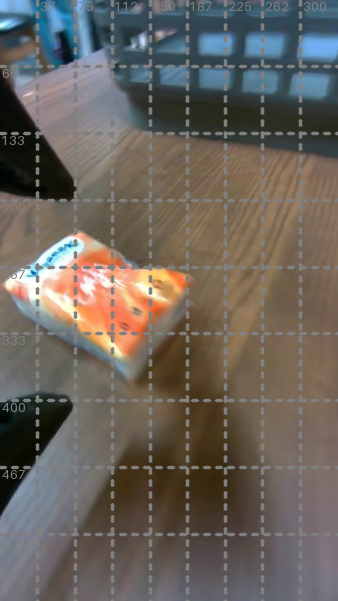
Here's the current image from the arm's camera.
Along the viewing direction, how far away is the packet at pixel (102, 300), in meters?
0.132m

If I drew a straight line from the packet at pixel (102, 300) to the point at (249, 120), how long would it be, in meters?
0.230m

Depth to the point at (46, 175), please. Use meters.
0.077m

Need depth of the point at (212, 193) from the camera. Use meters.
0.236m

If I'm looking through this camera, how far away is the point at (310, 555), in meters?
0.099m

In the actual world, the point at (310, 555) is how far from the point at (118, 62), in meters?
0.354m

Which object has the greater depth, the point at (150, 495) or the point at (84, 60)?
the point at (84, 60)

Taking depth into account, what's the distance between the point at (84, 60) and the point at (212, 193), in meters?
0.462m

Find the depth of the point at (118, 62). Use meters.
0.271m

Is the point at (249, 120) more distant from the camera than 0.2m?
yes

